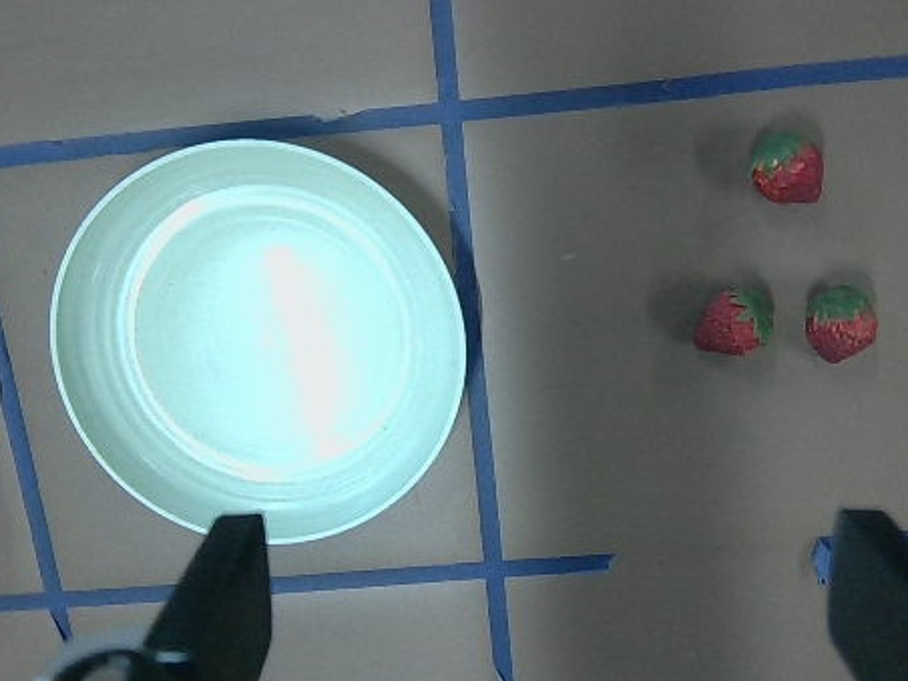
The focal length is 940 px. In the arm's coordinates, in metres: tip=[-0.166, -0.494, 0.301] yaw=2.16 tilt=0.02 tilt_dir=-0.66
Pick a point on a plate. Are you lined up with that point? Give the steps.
Plate: pixel (256, 326)
Where the gripper would land: (528, 261)
Error right in the picture ≈ -0.133 m
Error up in the picture ≈ -0.029 m
Picture right, in the arm's axes = (cos(yaw), sin(yaw)) = (cos(2.16), sin(2.16)) = (-0.556, 0.831)
Picture up, in the arm's axes = (-sin(yaw), cos(yaw)) = (-0.831, -0.556)
Move = error right × picture right + error up × picture up = -0.133 × (-0.556, 0.831) + (-0.029) × (-0.831, -0.556) = (0.098, -0.094) m
New position = tip + move = (-0.166, -0.494) + (0.098, -0.094) = (-0.068, -0.588) m
Distance to move = √(0.098² + (-0.094)²) = 0.136 m
Lined up (within 0.02 m)? 0.136 ≥ 0.02, so no
